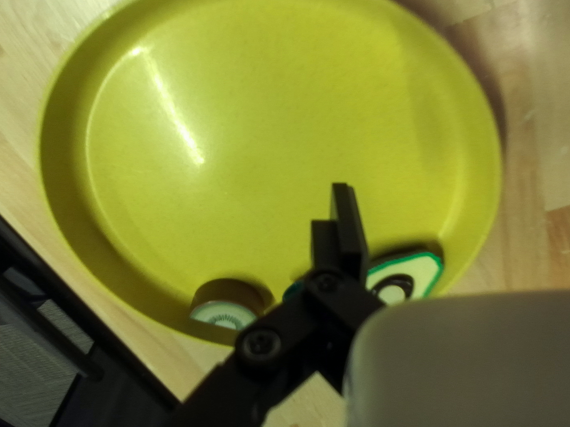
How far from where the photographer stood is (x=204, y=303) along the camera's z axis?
28.4 cm

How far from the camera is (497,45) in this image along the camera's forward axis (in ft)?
0.68

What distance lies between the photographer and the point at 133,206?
10.45 inches

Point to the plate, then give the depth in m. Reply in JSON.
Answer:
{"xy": [239, 103], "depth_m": 0.226}

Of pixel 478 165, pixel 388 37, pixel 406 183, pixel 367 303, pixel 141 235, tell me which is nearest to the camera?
pixel 367 303

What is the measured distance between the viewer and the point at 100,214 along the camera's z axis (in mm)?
267

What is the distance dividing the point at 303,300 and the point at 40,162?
186mm

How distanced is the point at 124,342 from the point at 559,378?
0.34 metres

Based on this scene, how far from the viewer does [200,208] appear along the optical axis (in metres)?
0.26

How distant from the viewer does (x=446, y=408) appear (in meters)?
0.06

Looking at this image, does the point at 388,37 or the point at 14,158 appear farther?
the point at 14,158

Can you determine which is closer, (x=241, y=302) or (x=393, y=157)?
(x=393, y=157)

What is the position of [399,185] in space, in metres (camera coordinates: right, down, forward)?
(0.069, -0.017, 0.250)

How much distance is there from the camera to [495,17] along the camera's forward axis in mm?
201

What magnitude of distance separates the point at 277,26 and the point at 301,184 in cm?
8.9

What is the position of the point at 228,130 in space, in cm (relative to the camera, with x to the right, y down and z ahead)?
(-3.2, -4.7, 23.5)

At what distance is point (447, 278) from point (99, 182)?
0.22 metres

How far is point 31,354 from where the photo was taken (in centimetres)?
191.1
